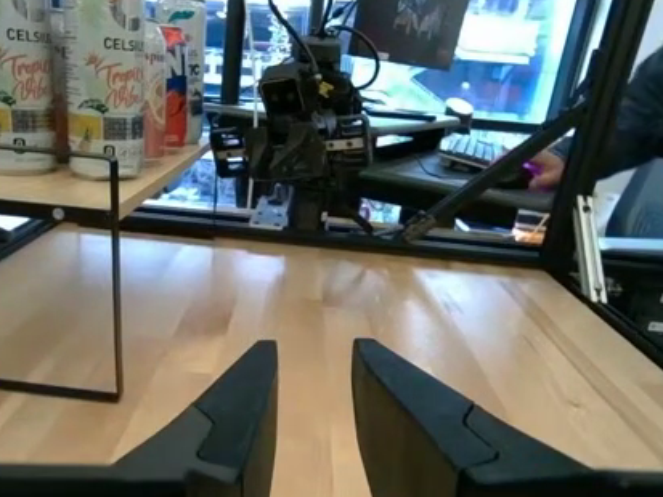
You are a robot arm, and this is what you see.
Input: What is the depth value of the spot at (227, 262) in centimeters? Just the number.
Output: 65.6
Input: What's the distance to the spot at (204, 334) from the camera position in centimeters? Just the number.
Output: 47.2
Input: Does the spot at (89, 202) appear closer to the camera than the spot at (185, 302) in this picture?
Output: Yep
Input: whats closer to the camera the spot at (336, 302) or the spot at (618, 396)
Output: spot at (618, 396)
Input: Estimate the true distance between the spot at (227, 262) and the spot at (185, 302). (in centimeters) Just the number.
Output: 13.5
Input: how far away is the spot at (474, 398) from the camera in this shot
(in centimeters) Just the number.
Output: 43.5
